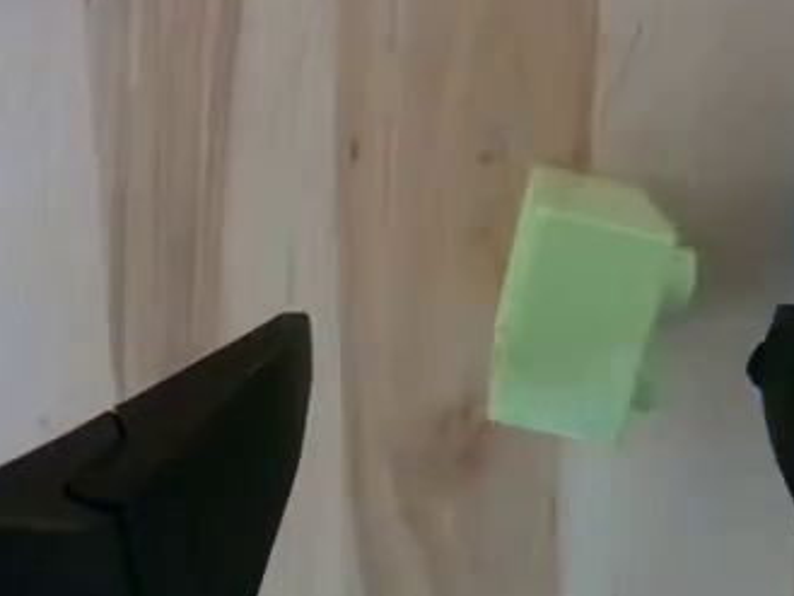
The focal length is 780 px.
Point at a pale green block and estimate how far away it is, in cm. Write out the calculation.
Pixel: (604, 273)
Opposite edges: (503, 290), (654, 323)
Span in the image = sqrt((654 - 503)^2 + (323 - 290)^2) = 155 px
Physical span: about 2.1 cm
Depth = focal length * physical span / span in the image = 780 * 2.1 / 155 = 10.6 cm
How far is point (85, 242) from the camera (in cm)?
14.1
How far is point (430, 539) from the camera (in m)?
0.151
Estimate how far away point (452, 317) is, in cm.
13.9
